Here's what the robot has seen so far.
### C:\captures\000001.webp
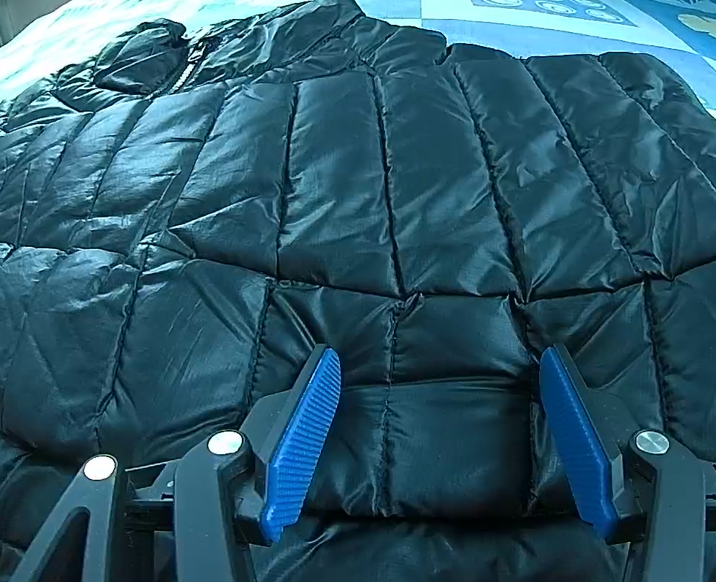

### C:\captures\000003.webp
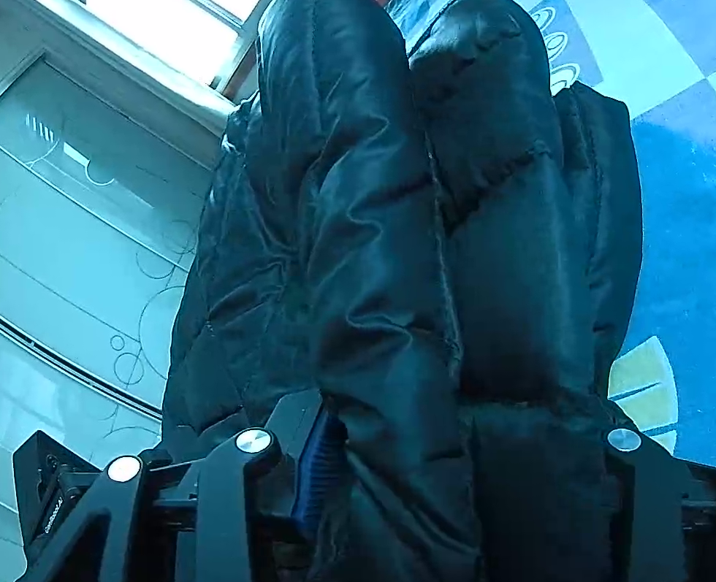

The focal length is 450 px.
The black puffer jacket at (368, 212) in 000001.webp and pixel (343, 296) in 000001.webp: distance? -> 3.2 cm
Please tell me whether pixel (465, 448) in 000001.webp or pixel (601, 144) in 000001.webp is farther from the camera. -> pixel (601, 144) in 000001.webp
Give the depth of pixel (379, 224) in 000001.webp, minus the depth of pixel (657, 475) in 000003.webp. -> 8.1 cm
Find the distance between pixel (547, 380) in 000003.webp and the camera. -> 8.4 cm
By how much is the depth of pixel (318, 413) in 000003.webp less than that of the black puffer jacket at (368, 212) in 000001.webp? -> 4.8 cm
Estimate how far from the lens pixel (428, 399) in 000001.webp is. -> 11.1 cm
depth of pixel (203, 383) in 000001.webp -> 11.3 cm
